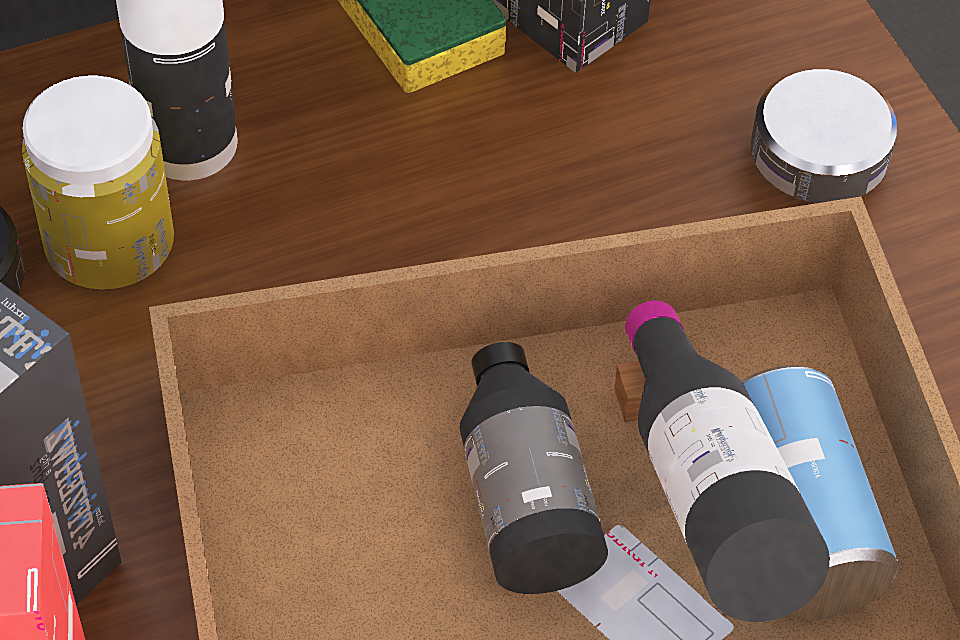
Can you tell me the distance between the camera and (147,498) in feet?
3.911

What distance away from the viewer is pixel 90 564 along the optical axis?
113.9 centimetres

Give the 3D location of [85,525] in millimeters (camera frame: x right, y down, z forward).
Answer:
(-200, 104, 1112)

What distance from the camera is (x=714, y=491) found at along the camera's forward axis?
1.042 meters

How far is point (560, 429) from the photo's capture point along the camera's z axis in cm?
115.5

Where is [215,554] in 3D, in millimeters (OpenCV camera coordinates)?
(-141, 125, 1169)

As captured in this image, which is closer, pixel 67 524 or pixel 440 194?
pixel 67 524

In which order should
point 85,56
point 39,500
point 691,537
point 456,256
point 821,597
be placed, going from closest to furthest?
point 39,500
point 691,537
point 821,597
point 456,256
point 85,56

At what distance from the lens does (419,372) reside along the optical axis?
124.1cm

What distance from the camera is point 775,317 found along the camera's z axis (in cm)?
126.8

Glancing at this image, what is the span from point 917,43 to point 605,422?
1390 mm

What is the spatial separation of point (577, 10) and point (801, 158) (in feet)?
0.543

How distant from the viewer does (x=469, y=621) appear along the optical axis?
1148mm

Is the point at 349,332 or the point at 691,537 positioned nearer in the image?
the point at 691,537

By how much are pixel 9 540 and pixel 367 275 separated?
0.311m

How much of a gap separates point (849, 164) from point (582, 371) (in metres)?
0.208

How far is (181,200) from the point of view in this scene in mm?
1314

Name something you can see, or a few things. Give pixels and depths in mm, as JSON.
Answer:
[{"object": "bottle", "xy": [723, 476], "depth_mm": 1046}, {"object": "can", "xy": [823, 135], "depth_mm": 1308}]
